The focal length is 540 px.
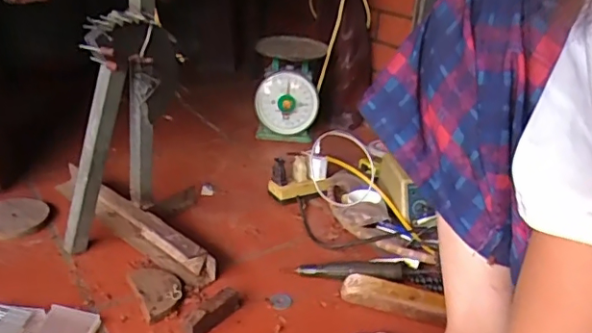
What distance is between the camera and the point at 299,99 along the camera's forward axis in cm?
116.6

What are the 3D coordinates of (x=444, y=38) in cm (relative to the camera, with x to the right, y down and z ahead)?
(14.0, -12.1, 51.1)

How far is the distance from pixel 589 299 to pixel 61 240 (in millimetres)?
728

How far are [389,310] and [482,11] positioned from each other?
0.389m

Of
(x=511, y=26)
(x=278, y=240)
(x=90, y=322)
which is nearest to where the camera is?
(x=511, y=26)

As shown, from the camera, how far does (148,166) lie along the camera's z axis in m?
0.843

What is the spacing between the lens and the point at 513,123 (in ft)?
1.504

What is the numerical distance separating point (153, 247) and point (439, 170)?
45.0 cm

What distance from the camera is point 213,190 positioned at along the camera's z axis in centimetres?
96.9

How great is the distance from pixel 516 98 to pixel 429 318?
13.18 inches

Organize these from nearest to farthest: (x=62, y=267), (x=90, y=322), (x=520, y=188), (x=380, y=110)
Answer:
(x=520, y=188)
(x=380, y=110)
(x=90, y=322)
(x=62, y=267)

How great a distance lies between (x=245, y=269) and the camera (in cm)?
76.4

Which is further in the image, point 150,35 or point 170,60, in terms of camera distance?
point 170,60

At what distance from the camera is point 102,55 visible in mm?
677

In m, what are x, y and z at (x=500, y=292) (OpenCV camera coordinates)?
(0.194, 0.119, 0.517)

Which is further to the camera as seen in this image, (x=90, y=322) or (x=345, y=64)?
(x=345, y=64)

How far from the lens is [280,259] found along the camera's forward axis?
79.4 cm

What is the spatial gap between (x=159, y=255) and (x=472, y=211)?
1.502ft

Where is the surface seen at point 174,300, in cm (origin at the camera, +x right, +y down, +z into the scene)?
(-15.5, 17.1, 69.1)

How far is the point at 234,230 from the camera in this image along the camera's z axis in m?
0.863

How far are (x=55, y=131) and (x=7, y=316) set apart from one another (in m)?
0.607

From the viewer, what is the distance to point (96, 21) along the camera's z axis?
668 millimetres

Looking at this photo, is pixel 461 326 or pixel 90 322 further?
pixel 90 322
